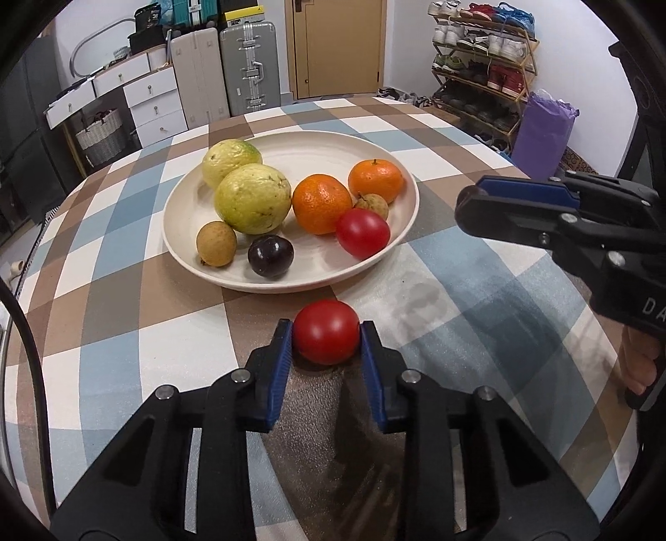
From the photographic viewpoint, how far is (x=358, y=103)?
0.51 meters

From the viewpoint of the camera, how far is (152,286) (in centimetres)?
18.8

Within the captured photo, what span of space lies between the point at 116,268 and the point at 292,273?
0.19 m

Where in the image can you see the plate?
(399, 232)

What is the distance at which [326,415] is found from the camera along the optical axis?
12.8cm

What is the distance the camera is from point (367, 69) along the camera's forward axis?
219.8 cm

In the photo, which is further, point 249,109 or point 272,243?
point 249,109

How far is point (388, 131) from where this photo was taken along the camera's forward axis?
38.9 centimetres

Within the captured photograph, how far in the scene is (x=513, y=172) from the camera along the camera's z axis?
12.71 inches

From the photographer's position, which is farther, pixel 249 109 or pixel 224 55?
pixel 249 109

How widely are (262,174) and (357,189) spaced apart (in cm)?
8.8

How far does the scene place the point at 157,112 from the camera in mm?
1403

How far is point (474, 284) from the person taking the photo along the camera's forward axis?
18.3 cm

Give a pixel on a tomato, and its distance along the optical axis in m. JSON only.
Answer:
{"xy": [326, 331], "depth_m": 0.119}

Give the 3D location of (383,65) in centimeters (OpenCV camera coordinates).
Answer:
(64.2, -219.7, 219.6)

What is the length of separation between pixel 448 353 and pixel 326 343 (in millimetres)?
88

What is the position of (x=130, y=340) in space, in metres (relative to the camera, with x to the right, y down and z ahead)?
(-0.156, 0.063, 0.153)

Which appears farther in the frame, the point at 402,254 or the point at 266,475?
the point at 402,254

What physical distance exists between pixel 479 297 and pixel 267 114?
498 millimetres
